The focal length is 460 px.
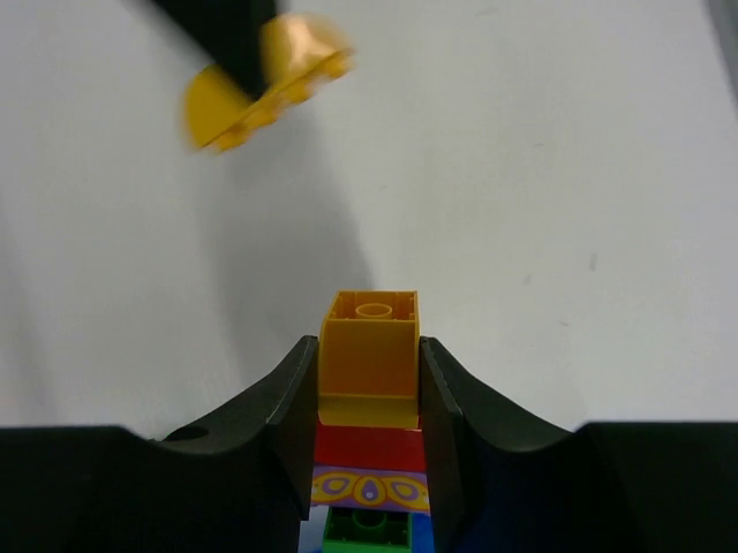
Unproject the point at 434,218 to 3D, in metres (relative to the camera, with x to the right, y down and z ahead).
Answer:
(0.038, -0.043, 0.306)

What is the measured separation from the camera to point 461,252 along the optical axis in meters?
0.307

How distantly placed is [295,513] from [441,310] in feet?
0.715

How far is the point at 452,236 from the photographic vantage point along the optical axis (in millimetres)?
307

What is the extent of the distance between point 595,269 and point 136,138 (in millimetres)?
318

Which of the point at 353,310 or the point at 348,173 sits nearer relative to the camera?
the point at 353,310

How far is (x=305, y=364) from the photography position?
11.7 cm

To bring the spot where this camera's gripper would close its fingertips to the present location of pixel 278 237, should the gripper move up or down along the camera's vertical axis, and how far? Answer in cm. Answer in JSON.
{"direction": "up", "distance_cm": 5.0}

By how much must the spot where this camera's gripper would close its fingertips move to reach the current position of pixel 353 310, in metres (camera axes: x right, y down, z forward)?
(-0.006, -0.011, 0.027)

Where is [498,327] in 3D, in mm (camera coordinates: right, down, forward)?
(82, 31, 308)

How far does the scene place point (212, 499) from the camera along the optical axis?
51 mm

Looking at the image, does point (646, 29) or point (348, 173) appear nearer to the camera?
point (348, 173)

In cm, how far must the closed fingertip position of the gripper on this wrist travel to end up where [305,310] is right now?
14.8

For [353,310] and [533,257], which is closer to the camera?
[353,310]

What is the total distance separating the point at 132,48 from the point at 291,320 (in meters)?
0.200

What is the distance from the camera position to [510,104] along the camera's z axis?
1.042ft

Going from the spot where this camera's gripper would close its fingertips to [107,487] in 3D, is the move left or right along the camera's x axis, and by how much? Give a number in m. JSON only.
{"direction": "left", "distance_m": 0.018}

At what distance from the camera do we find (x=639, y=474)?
1.30 inches

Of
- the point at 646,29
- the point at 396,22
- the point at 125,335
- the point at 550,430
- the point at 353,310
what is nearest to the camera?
the point at 550,430

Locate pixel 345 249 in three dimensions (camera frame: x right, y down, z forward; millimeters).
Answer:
(-21, -21, 296)

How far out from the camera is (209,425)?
7.9 cm

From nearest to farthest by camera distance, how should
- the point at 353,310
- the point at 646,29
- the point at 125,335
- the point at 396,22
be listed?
the point at 353,310 < the point at 125,335 < the point at 396,22 < the point at 646,29

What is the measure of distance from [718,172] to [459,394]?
357 millimetres

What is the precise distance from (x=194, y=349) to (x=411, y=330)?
18.8 centimetres

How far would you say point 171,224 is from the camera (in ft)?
0.924

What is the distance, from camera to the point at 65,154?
27.5 centimetres

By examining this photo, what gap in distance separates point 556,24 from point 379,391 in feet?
1.041
